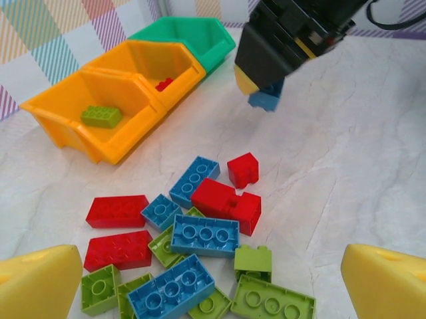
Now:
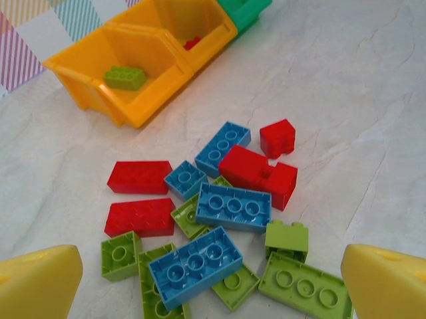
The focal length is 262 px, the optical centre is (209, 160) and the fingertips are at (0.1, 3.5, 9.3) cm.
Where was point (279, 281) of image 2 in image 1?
[249, 301]
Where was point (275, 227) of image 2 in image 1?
[243, 251]
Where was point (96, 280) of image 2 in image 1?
[76, 315]
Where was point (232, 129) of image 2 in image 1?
[203, 163]
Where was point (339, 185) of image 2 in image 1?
[298, 210]
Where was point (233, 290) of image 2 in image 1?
[207, 313]
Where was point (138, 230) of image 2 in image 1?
[116, 263]
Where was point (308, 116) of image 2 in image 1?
[270, 148]
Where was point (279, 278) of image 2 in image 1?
[248, 298]
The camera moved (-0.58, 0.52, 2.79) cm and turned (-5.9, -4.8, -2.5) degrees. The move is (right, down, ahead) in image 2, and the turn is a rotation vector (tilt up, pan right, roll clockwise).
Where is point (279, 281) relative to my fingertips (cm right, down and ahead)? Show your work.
In image 1: (249, 301)
Lens distortion: small
Without the rotation = (249, 301) rotated by (5.9, 4.8, 2.5) degrees = (264, 272)
Disparity in x = 264 − 279 = -15 px
Pixels from centre = 264 − 209 = 55 px
Depth = (focal length × move right − pixels from centre × move ahead) ÷ disparity = (262 × (-0.58) − 55 × 2.79) ÷ (-15) = (-151.96 − 153.45) ÷ (-15) = -305.41 ÷ (-15) = 20.4 cm
Right of the camera = (x − centre x) × depth ÷ focal length = (279 − 209) × 20.4 ÷ 262 = 5.5 cm
Down from the camera = (y − centre y) × depth ÷ focal length = (281 − 160) × 20.4 ÷ 262 = 9.4 cm
From the fingertips = (right, down, depth) − fingertips = (5.5, 9.4, 20.4) − (0.1, 3.5, 9.3) = (5.4, 5.9, 11.1) cm
Between the fingers? no
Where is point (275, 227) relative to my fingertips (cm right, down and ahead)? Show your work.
In image 1: (243, 251)
Lens distortion: small
Without the rotation = (243, 251) rotated by (5.9, 4.8, 2.5) degrees = (261, 225)
Disparity in x = 261 − 275 = -14 px
Pixels from centre = 261 − 209 = 52 px
Depth = (focal length × move right − pixels from centre × move ahead) ÷ disparity = (262 × (-0.58) − 52 × 2.79) ÷ (-14) = (-151.96 − 145.08) ÷ (-14) = -297.04 ÷ (-14) = 21.2 cm
Right of the camera = (x − centre x) × depth ÷ focal length = (275 − 209) × 21.2 ÷ 262 = 5.3 cm
Down from the camera = (y − centre y) × depth ÷ focal length = (227 − 160) × 21.2 ÷ 262 = 5.4 cm
From the fingertips = (right, down, depth) − fingertips = (5.3, 5.4, 21.2) − (0.1, 3.5, 9.3) = (5.2, 1.9, 11.9) cm
Between the fingers? no
